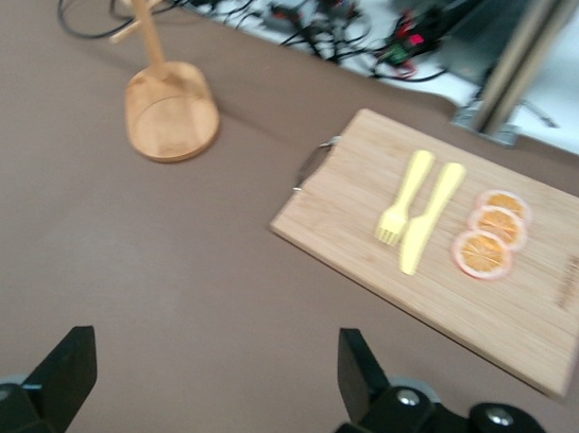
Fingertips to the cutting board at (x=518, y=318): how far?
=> 39.9 centimetres
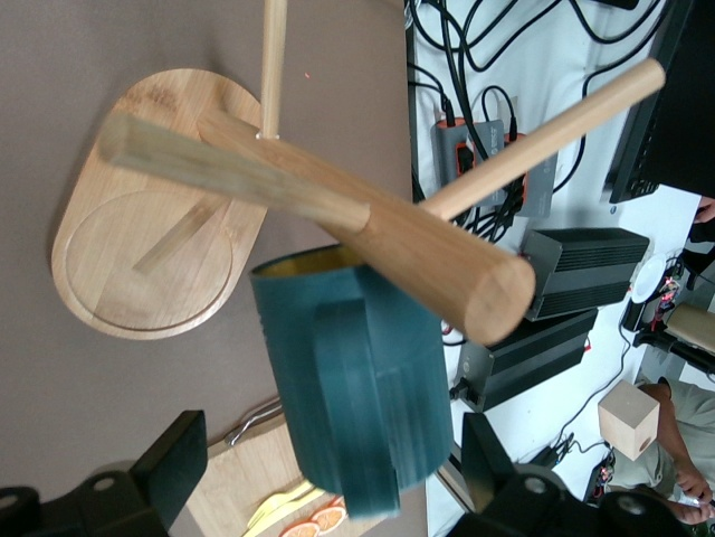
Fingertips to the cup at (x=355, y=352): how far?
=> 4.5 centimetres
